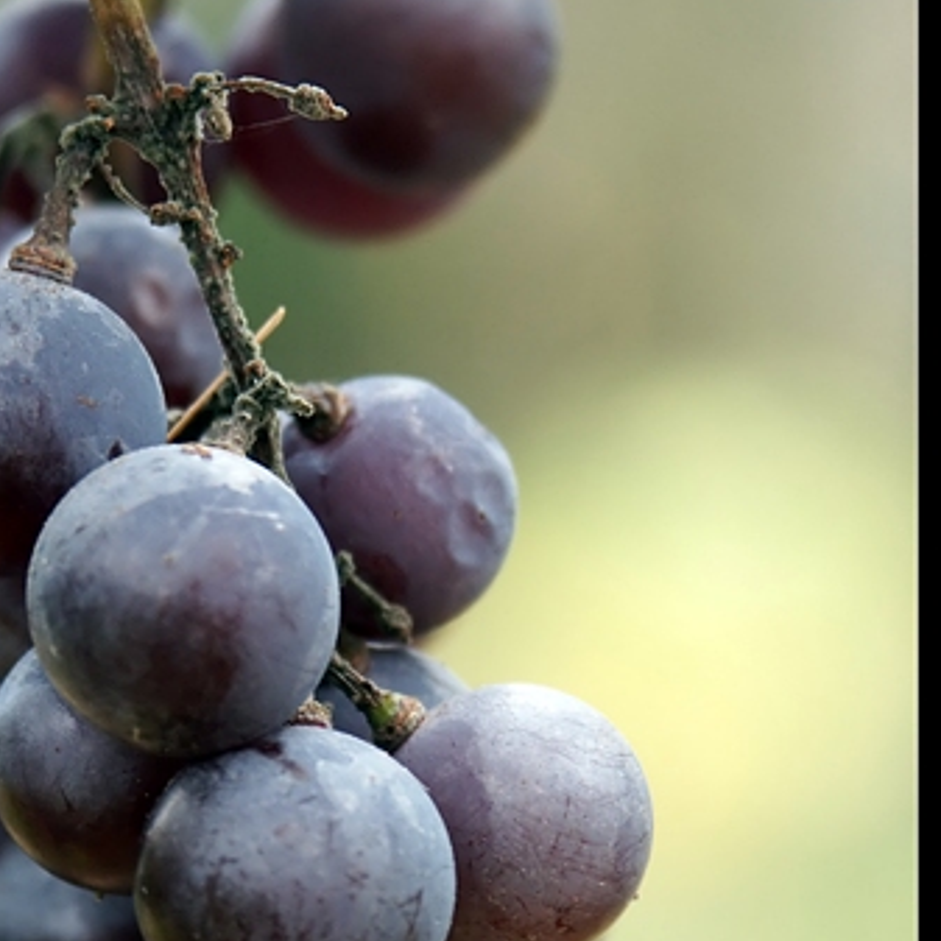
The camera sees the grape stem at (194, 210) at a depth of 16.1 cm.
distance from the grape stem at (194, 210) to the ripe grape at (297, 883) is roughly 4.1 cm
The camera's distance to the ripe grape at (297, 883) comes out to 15.2 cm.
